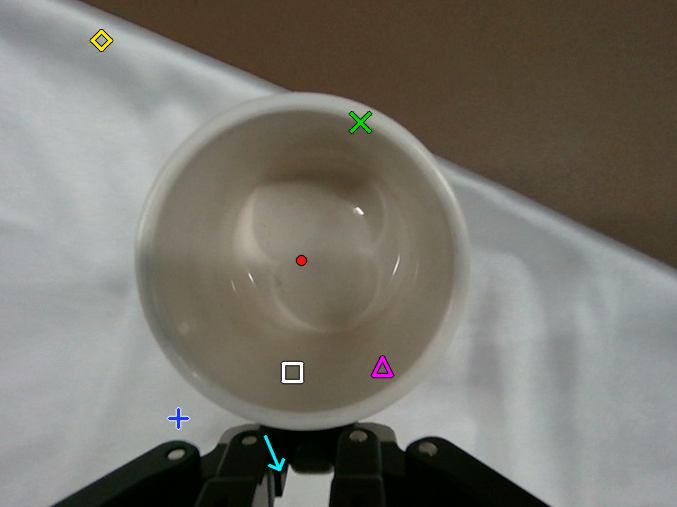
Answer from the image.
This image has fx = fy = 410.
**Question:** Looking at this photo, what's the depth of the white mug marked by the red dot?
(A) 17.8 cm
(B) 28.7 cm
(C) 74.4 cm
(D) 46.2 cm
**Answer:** A

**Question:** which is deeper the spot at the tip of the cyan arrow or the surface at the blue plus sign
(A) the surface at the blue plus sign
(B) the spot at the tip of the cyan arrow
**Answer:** A

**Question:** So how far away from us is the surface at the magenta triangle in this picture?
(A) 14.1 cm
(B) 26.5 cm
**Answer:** A

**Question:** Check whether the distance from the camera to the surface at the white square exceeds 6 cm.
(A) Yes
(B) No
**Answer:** A

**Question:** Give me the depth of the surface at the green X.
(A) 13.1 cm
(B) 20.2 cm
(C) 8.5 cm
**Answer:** A

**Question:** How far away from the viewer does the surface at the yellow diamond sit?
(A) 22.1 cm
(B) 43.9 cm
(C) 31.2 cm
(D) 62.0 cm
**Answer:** A

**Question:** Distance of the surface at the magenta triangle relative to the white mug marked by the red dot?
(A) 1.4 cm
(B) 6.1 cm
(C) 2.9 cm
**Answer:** B

